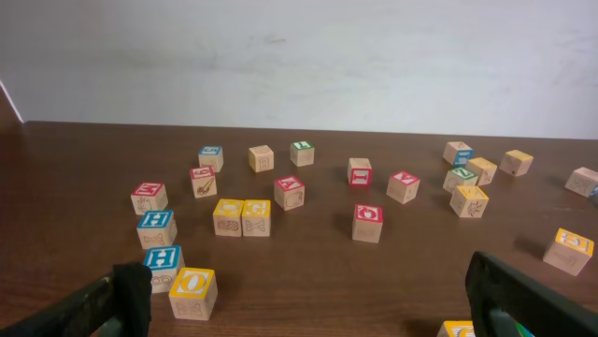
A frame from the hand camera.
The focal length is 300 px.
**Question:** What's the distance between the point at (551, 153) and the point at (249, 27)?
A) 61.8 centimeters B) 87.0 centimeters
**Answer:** A

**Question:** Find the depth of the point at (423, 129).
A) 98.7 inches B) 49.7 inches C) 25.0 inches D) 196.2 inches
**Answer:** C

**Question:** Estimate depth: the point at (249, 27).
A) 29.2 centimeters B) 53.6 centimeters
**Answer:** B

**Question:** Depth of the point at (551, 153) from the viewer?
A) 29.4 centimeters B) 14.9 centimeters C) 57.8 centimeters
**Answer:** C

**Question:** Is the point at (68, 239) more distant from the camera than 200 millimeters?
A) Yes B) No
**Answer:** A

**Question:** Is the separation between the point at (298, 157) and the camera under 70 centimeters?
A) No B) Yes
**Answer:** B

